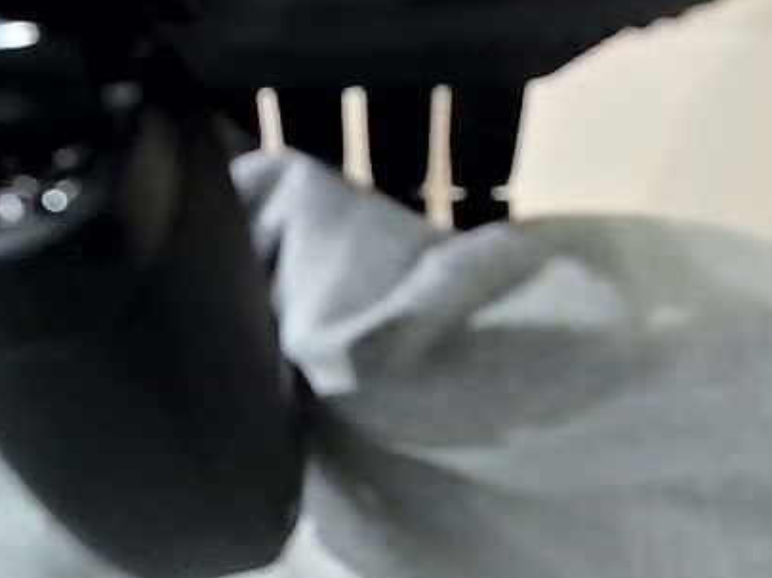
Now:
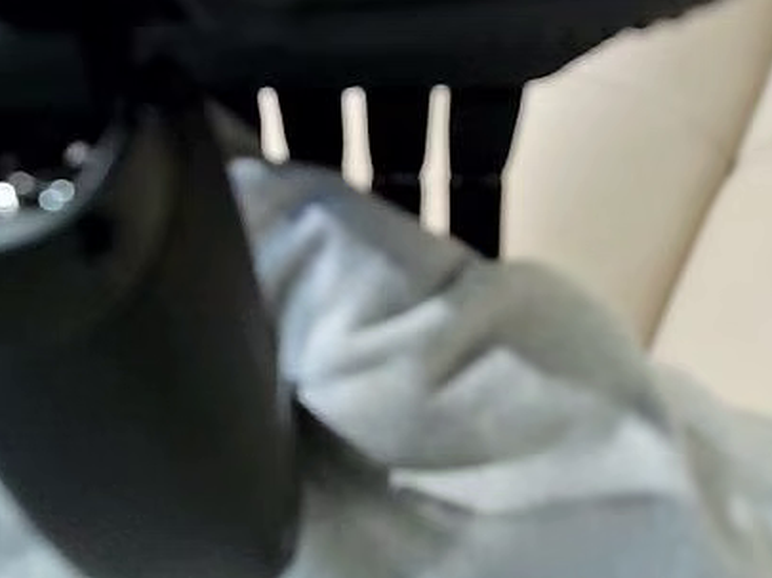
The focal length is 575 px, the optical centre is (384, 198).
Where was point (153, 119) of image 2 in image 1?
on the gripper
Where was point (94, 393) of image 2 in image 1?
on the gripper
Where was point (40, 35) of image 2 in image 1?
on the gripper
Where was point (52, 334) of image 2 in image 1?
on the gripper
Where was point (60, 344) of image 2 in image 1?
on the gripper
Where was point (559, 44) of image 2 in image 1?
on the gripper
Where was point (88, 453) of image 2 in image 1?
on the gripper
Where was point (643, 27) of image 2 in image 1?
on the gripper
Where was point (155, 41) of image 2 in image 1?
on the gripper
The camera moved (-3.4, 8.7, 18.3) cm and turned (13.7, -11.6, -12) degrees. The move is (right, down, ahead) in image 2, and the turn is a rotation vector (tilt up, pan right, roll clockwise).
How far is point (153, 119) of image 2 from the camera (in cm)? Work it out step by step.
Match in image 1: it moves with the camera, so can't triangulate
Depth ≈ 6.4 cm
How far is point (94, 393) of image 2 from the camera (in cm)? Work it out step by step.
Match in image 1: it moves with the camera, so can't triangulate
Depth ≈ 6.8 cm
